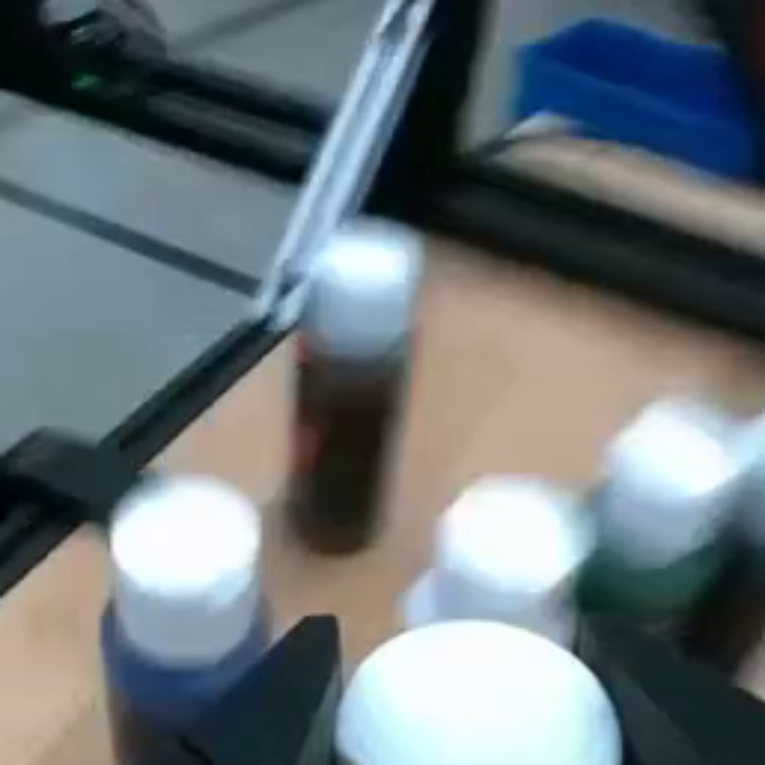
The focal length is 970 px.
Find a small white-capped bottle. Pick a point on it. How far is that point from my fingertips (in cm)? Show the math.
Where the fingertips would meet: pixel (454, 658), depth ≈ 10.9 cm
Small white-capped bottle: pixel (513, 528), depth ≈ 18.0 cm
Ahead = object depth − fingertip depth = 18.0 − 10.9 = 7.1 cm
Right of the fingertips ≈ 1.8 cm
Down from the fingertips ≈ -1.2 cm
Total distance = √(ahead² + right² + down²) = √(7.1² + 1.8² + (-1.2)²) = 7.4 cm
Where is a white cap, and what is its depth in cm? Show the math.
Pixel: (189, 534)
Edges: (186, 477), (186, 668)
Apparent span = 668 − 477 = 191 px
Real span ≈ 3.4 cm
Distance from the camera = focal length × real span / apparent span = 970 × 3.4 / 191 = 17.3 cm
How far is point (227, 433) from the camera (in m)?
0.344
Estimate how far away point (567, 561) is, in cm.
17.7
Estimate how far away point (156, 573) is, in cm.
16.4
